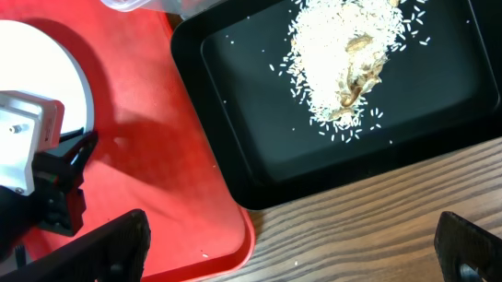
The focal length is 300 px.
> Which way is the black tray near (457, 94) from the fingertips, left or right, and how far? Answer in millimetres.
148 to the right
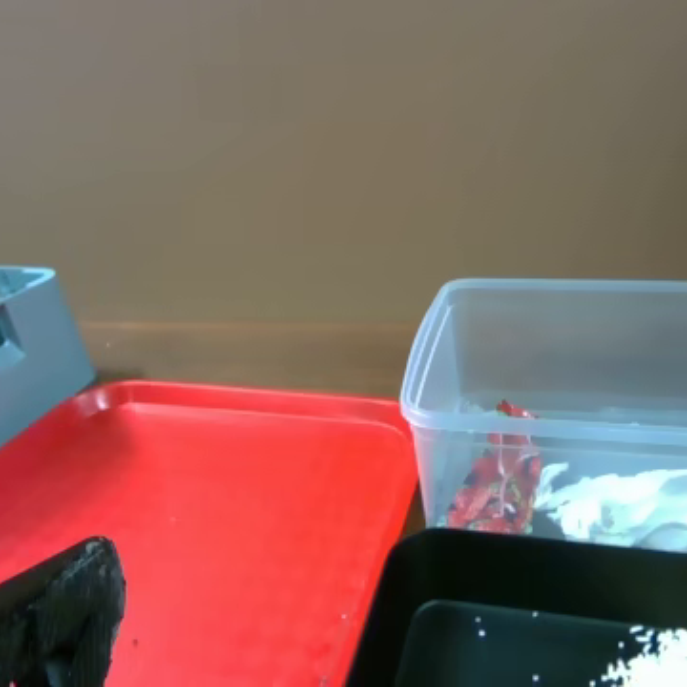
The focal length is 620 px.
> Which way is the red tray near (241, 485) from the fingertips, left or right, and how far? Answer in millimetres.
119 to the left
